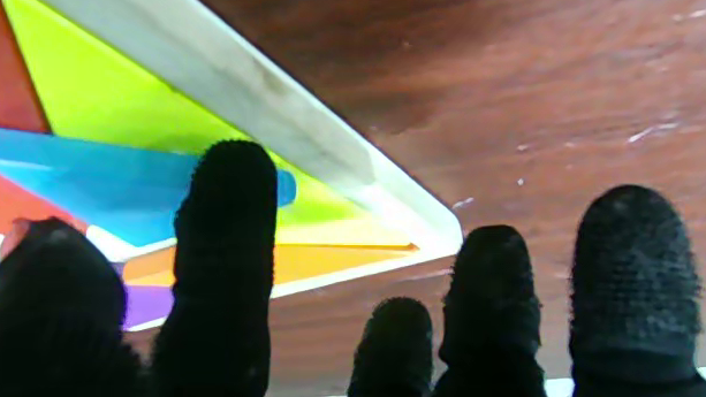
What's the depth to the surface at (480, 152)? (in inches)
roughly 7.1 inches
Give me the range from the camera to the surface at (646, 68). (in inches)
roughly 6.1 inches
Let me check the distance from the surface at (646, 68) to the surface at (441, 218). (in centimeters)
roughly 7.1 centimeters
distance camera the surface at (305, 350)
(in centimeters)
roughly 36.9 centimeters
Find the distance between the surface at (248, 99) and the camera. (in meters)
roughly 0.137 meters
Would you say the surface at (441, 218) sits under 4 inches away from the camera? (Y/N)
N
